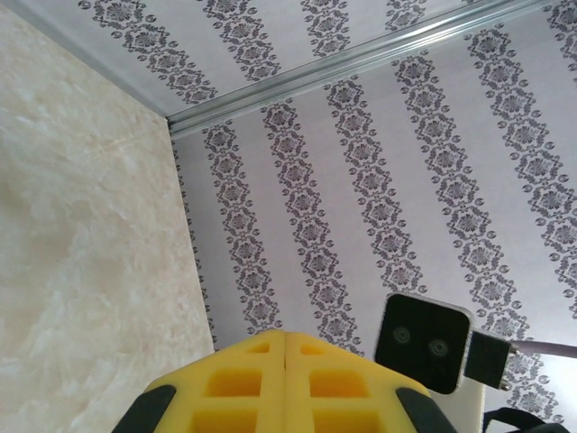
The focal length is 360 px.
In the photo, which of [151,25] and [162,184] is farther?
[162,184]

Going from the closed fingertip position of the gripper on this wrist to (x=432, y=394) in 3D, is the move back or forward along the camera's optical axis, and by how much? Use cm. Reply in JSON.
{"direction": "forward", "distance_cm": 7.4}

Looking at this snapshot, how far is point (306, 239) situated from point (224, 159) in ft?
0.780

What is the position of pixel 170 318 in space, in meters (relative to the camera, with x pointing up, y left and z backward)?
(-0.142, 0.159, -0.504)

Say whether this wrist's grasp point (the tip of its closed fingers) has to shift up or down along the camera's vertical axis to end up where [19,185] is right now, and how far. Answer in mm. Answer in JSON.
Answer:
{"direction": "up", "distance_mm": 66}

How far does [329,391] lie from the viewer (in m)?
0.073

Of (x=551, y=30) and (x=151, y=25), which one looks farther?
(x=551, y=30)

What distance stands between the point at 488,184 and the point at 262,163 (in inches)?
16.24

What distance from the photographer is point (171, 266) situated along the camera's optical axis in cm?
54.8

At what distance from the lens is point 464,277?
0.601 metres

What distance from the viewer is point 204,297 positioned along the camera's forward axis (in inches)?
27.51

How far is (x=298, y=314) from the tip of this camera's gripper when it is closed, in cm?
58.1

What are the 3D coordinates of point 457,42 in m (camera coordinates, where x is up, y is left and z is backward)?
(0.326, -0.323, -0.648)

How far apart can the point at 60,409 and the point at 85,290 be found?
0.367 ft

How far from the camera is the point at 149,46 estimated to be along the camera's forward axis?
1.772ft

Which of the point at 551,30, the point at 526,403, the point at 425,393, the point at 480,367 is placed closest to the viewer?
the point at 425,393

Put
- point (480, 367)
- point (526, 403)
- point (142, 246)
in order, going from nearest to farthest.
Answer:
point (480, 367)
point (142, 246)
point (526, 403)

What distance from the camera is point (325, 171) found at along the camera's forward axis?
0.681 meters

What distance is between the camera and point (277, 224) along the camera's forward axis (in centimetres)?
69.0

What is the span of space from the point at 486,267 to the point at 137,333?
1.803 ft

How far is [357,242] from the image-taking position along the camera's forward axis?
2.131 ft

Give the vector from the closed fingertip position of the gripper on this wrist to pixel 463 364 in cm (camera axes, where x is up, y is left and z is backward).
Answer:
(-3.4, -8.4, -7.1)

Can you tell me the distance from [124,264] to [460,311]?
391 mm

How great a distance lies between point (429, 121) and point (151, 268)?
1.760 feet

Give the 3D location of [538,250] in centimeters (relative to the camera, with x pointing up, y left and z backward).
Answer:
(-5.1, -42.4, -58.0)

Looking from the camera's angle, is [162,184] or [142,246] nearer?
[142,246]

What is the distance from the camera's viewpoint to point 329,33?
618 millimetres
